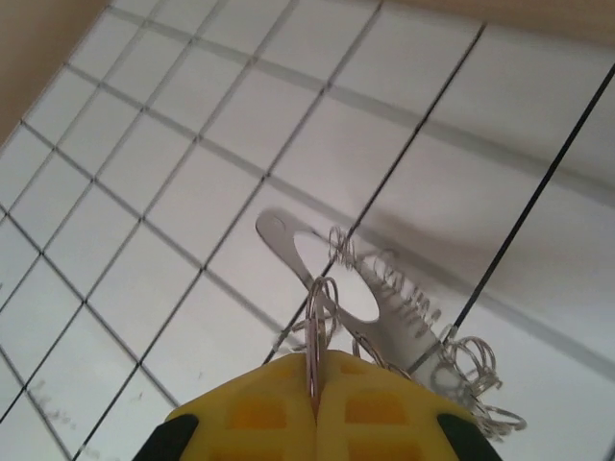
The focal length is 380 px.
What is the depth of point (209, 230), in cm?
34.8
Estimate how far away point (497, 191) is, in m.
0.268
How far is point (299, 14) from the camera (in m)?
0.393
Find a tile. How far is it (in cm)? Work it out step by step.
Location: (145, 173)
Opposite edges: (120, 196), (167, 127)
Size in the image = √((167 - 120)² + (196 - 127)²) = 83 px
True size ≈ 9.0 cm
Distance = focal length · true size / size in the image = 380 · 9.0 / 83 = 41.2 cm
